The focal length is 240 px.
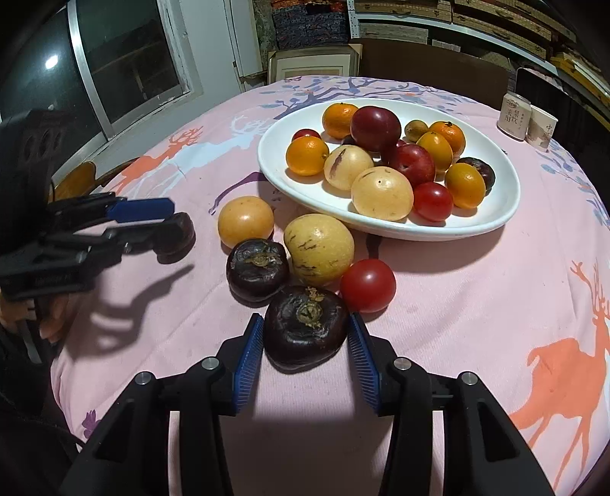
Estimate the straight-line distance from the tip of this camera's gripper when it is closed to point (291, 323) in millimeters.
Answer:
21

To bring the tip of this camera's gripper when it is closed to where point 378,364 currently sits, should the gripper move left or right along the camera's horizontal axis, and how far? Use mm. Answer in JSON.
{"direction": "right", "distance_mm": 25}

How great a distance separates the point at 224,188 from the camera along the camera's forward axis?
0.730 ft

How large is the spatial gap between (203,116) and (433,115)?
0.44m

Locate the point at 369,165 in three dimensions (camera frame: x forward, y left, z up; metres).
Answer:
(0.165, -0.048, 0.072)

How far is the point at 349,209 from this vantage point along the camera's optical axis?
0.17 metres

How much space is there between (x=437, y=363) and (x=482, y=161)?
18.6 centimetres

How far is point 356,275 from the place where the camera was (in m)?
0.12

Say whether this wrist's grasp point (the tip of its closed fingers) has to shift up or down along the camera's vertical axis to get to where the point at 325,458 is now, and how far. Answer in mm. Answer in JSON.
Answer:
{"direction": "down", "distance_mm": 59}

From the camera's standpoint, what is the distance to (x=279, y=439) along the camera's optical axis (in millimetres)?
91

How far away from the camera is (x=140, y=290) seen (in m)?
0.16

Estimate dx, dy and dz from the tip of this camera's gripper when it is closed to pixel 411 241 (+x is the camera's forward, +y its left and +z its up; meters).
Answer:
(0.027, -0.074, 0.050)

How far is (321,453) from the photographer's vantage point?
85 mm

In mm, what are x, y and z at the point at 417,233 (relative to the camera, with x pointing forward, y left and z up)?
(118, -61, 14)

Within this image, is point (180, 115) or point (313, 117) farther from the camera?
point (180, 115)

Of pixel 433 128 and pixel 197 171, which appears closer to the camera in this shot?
pixel 433 128

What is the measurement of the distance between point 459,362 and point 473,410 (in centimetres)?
6.4

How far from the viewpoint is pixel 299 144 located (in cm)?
17.7

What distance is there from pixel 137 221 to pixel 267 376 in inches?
6.21

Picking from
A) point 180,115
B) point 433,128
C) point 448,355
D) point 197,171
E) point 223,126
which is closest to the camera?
point 448,355

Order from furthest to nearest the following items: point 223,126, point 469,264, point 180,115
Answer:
point 180,115, point 223,126, point 469,264

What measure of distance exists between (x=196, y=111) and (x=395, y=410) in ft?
5.09

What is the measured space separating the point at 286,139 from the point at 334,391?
9.34 inches

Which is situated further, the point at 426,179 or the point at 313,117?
the point at 313,117

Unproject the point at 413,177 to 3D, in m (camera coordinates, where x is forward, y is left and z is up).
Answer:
(0.152, -0.078, 0.061)

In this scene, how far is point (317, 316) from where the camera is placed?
0.11 m

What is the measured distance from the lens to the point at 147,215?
0.522 feet
